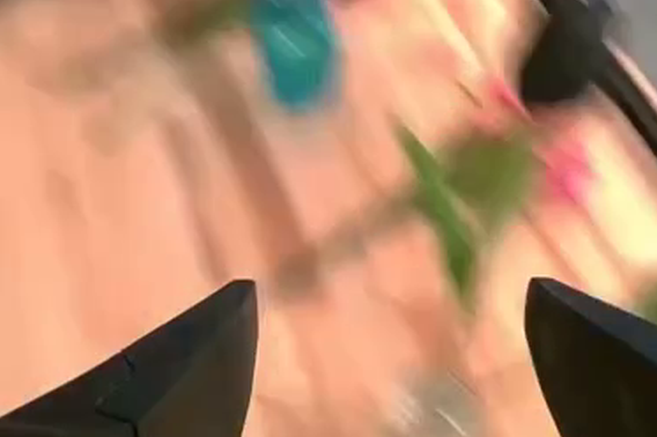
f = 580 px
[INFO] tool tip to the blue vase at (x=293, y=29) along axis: 14.5 in.
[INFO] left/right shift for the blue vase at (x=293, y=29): 2.1 in to the left.
